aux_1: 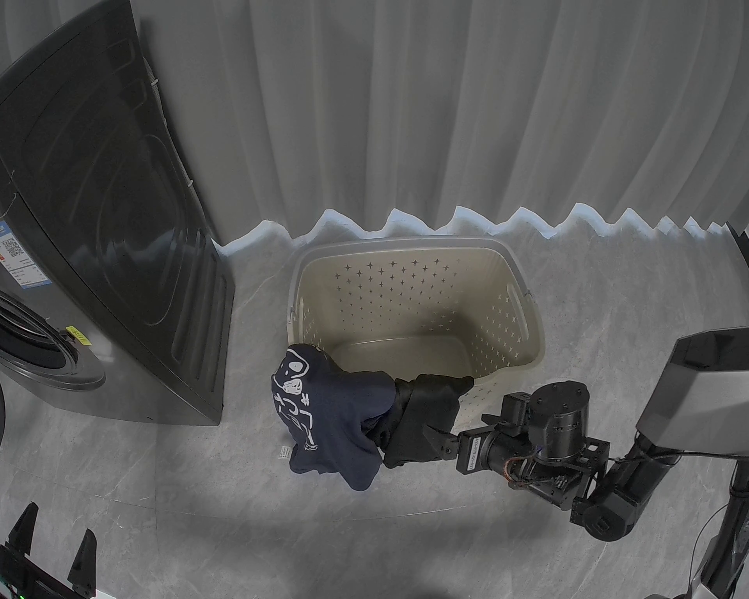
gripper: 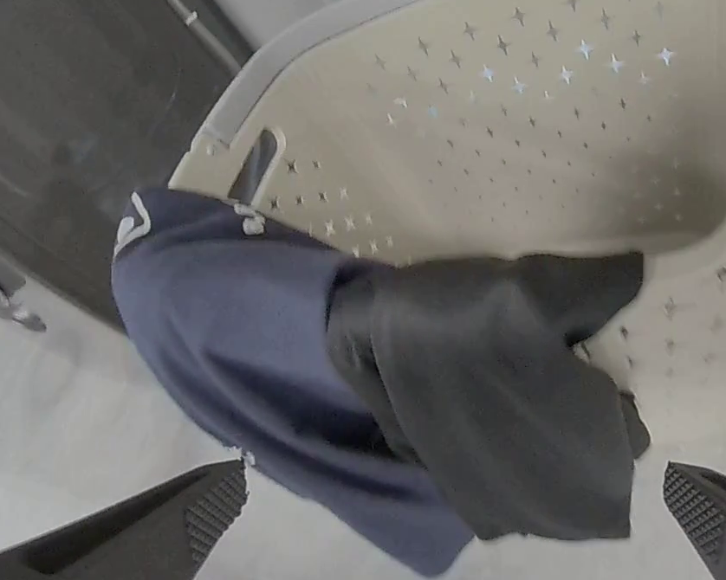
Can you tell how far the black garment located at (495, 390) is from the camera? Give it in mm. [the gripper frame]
About 153 millimetres.
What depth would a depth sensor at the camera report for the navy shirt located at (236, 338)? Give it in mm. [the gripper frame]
190 millimetres.
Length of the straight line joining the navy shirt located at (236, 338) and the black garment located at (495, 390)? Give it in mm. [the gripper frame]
I get 107 millimetres.
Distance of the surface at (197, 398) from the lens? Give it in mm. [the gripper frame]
Depth: 219 millimetres.
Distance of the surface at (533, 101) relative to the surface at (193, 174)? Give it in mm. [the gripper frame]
About 270 millimetres.
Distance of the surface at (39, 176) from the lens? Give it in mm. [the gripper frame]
That's 401 millimetres.
